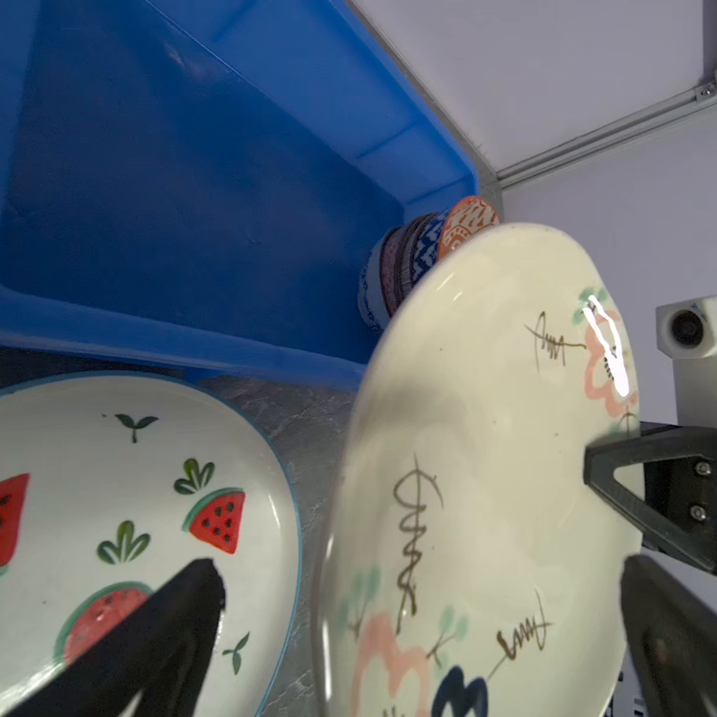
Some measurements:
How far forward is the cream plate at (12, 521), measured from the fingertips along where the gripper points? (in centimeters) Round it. 5 cm ahead.
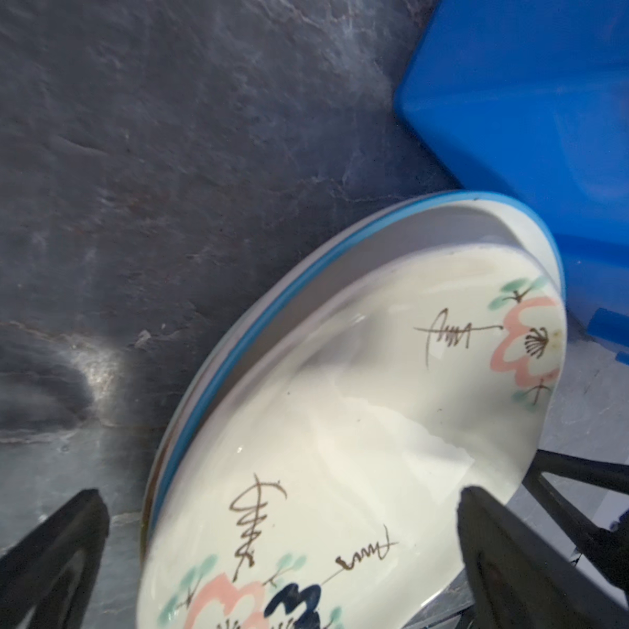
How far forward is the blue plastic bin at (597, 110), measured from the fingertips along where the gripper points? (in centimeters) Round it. 3 cm ahead.
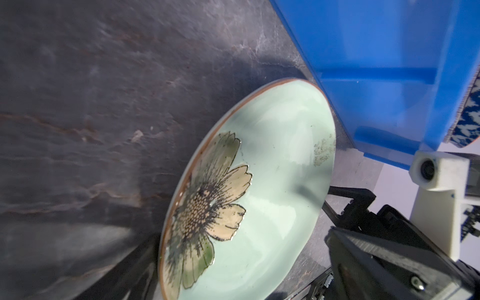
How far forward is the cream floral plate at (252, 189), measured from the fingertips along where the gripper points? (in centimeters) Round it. 5 cm ahead.
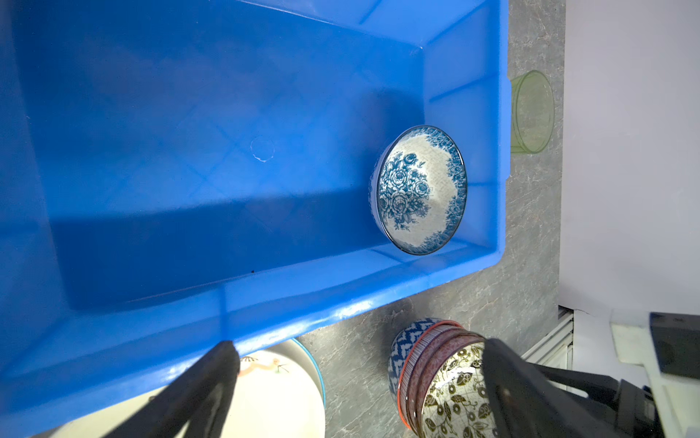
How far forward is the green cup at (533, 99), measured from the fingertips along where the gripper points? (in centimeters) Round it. 23 cm ahead.
